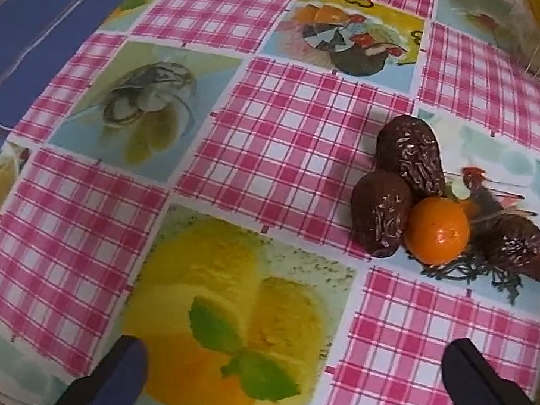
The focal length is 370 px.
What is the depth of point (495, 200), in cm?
21.4
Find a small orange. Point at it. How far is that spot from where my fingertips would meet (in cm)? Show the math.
Where the fingertips would meet: pixel (290, 327), depth ≈ 13.1 cm
Small orange: pixel (439, 229), depth ≈ 17.5 cm
Ahead = object depth - fingertip depth = 17.5 - 13.1 = 4.4 cm
Right of the fingertips ≈ 7.5 cm
Down from the fingertips ≈ -3.7 cm
Total distance = sqrt(ahead^2 + right^2 + down^2) = sqrt(4.4^2 + 7.5^2 + (-3.7)^2) = 9.4 cm
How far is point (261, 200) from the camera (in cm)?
21.1
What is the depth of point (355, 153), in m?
0.224
